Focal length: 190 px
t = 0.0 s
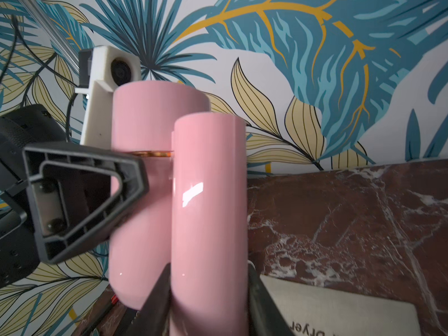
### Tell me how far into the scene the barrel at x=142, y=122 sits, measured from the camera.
92 millimeters

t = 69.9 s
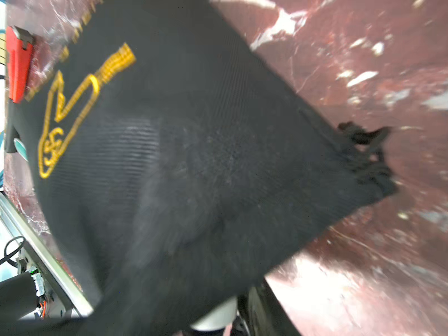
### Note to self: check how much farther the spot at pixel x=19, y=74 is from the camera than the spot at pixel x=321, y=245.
171 millimeters

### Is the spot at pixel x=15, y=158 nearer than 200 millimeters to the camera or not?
No

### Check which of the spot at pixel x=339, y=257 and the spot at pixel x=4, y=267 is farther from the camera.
The spot at pixel x=4, y=267

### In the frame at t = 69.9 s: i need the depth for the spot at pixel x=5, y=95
372 millimeters

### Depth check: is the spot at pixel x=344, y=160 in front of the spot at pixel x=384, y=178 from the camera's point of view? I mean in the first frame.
No

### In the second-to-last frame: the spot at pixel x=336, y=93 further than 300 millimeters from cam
Yes

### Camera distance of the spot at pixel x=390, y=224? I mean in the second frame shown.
108 millimeters

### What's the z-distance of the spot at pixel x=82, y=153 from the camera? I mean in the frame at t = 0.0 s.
93 millimeters

